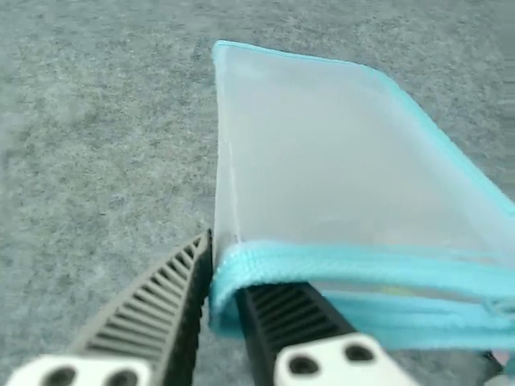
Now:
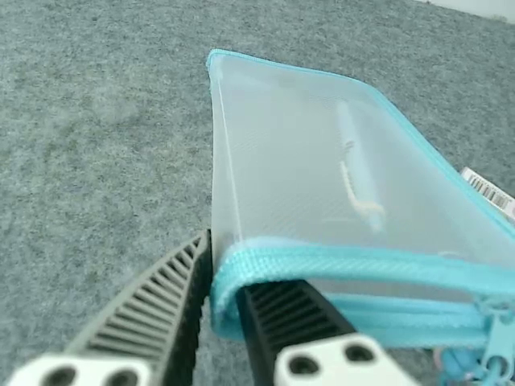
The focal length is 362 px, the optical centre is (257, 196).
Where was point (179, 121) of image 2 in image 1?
[137, 113]
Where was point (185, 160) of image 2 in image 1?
[147, 153]
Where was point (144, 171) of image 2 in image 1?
[106, 168]
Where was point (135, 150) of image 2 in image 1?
[95, 148]
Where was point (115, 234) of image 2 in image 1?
[83, 235]
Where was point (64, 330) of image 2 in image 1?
[42, 335]
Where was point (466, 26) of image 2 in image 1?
out of view
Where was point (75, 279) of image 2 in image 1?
[47, 283]
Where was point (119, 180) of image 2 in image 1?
[82, 180]
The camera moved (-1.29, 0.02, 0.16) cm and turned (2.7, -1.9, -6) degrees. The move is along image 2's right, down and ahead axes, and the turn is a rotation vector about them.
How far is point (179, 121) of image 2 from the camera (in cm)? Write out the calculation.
Same point in image 1: (137, 113)
Lens distortion: small
Corrected for the turn = (137, 113) rotated by (-2.7, 1.9, 6) degrees = (160, 120)
Parallax in x = 160 - 179 = -19 px
Pixels from centre = 160 - 257 = -97 px
Depth = (focal length · move right - pixels from centre · move ahead) / parallax = (362 · (-1.29) - (-97) · 0.16) / (-19) = (-466.98 - (-15.52)) / (-19) = -451.46 / (-19) = 23.8 cm
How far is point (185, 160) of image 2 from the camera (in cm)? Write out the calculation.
Same point in image 1: (147, 153)
Lens distortion: small
Corrected for the turn = (147, 153) rotated by (-2.7, 1.9, 6) degrees = (165, 160)
Parallax in x = 165 - 185 = -20 px
Pixels from centre = 165 - 257 = -92 px
Depth = (focal length · move right - pixels from centre · move ahead) / parallax = (362 · (-1.29) - (-92) · 0.16) / (-20) = (-466.98 - (-14.72)) / (-20) = -452.26 / (-20) = 22.6 cm
